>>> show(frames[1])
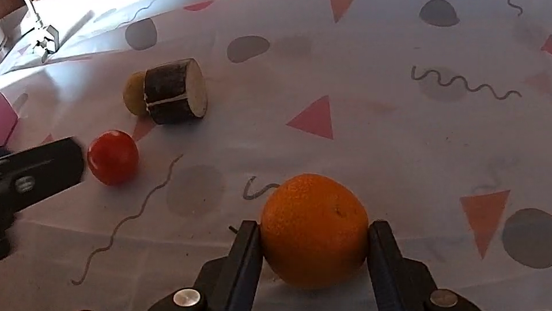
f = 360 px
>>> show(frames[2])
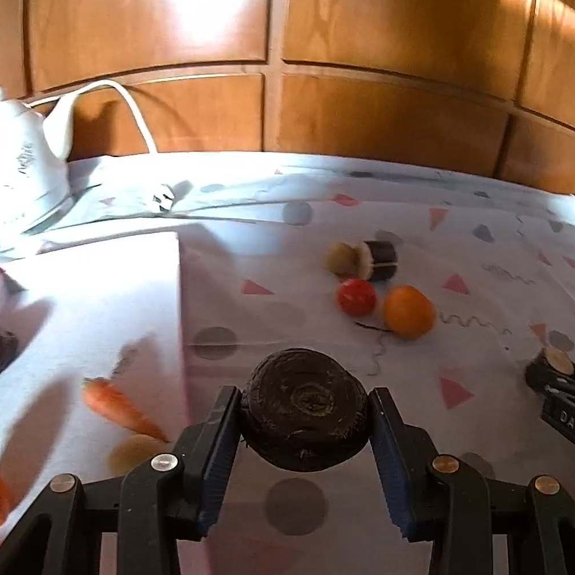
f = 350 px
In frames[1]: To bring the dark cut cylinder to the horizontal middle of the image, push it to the right.
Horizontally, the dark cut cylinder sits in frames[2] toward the right.
